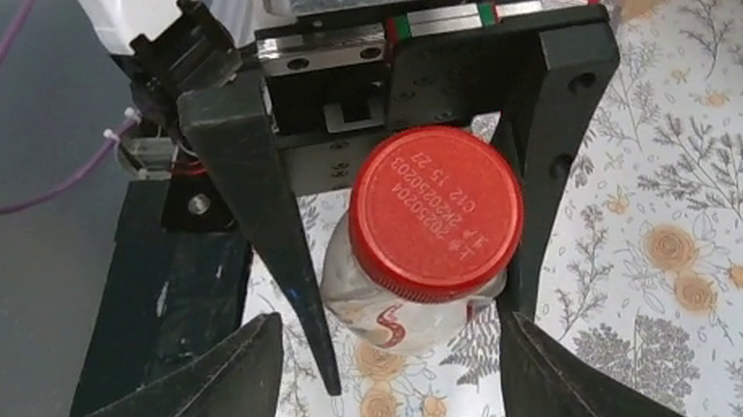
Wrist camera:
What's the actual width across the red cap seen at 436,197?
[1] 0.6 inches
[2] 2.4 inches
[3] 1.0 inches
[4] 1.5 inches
[4] 1.5 inches
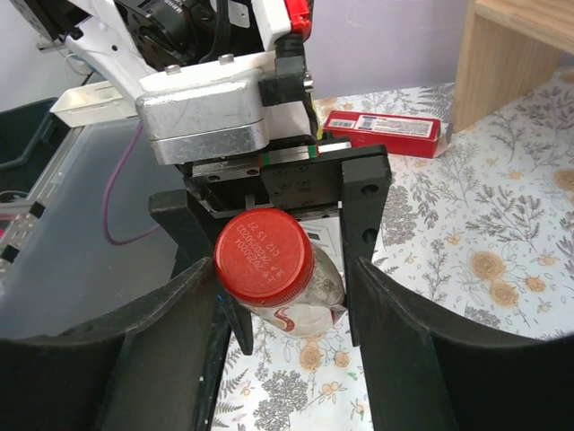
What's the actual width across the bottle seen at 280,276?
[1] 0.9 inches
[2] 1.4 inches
[2] 1.4 inches
